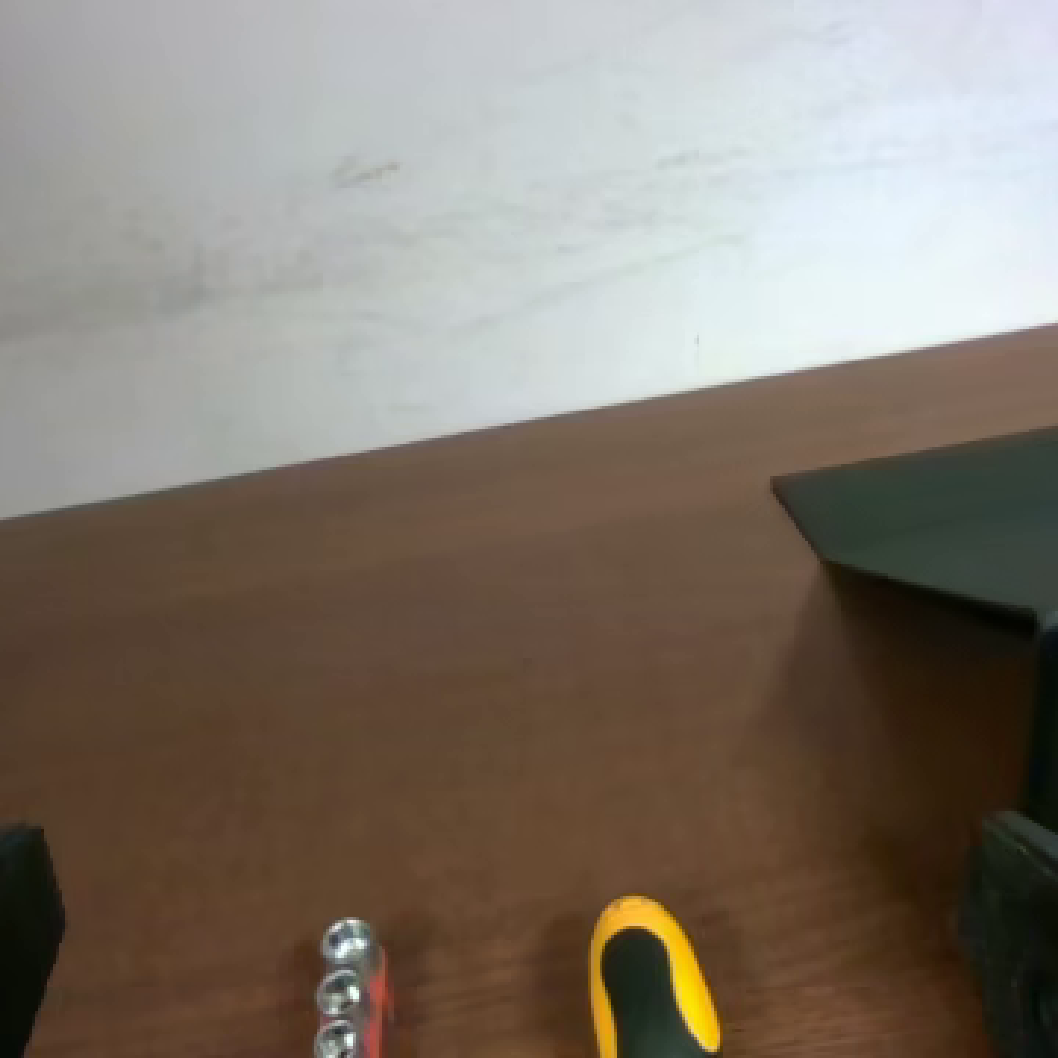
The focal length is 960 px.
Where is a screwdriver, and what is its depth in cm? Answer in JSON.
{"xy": [650, 1003], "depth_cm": 23.1}
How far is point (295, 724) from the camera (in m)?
0.396
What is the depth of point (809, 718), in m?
0.352
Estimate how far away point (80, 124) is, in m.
0.527
